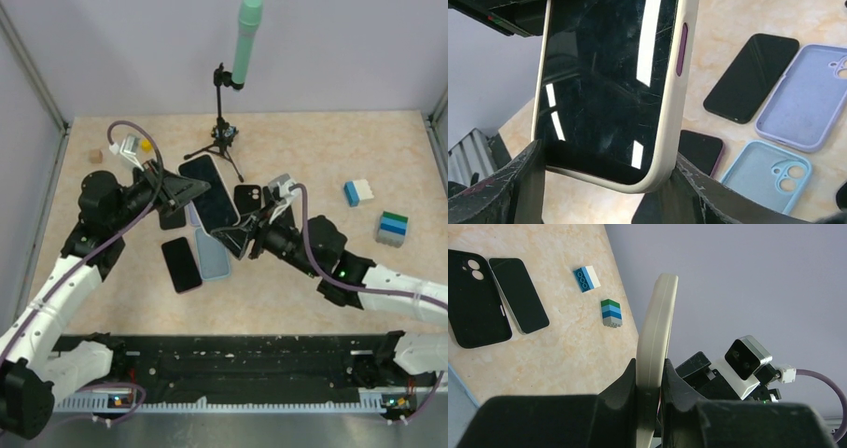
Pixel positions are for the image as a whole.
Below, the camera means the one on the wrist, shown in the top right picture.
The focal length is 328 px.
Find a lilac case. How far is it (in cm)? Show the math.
Location: (814, 96)
Edges: (781, 77), (842, 110)
Span in the image = sqrt((842 - 781)**2 + (110 - 77)**2) = 69 px
Real span ~ 8.4 cm
Distance = focal length * real span / span in the image = 328 * 8.4 / 69 = 39.9 cm
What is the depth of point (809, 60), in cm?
42.2
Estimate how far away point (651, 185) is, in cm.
11.4
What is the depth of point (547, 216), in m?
0.478
